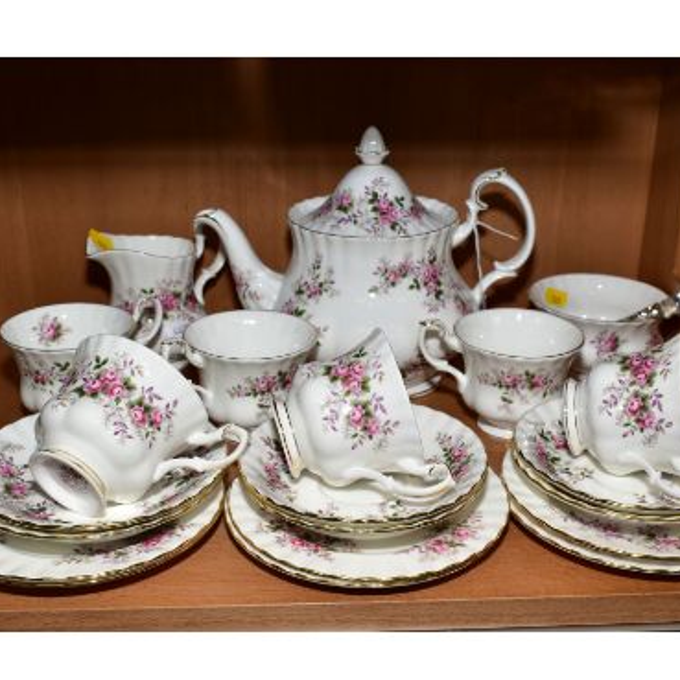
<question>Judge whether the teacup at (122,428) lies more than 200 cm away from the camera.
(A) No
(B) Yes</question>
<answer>(A) No</answer>
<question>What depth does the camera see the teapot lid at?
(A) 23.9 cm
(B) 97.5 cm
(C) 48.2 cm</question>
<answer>(B) 97.5 cm</answer>
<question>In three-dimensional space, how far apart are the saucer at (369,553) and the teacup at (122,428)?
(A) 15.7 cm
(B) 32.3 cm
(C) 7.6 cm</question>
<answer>(A) 15.7 cm</answer>
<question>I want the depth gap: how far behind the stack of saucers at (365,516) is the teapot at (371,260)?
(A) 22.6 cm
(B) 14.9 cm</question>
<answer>(B) 14.9 cm</answer>
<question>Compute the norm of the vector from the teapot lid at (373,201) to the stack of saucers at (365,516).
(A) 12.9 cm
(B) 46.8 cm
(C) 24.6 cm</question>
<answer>(C) 24.6 cm</answer>
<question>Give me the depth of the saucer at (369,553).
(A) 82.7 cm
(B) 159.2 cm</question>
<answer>(A) 82.7 cm</answer>
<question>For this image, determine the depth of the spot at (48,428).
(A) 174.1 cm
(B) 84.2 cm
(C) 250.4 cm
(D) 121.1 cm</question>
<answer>(B) 84.2 cm</answer>
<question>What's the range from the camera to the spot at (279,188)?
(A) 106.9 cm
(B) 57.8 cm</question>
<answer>(A) 106.9 cm</answer>
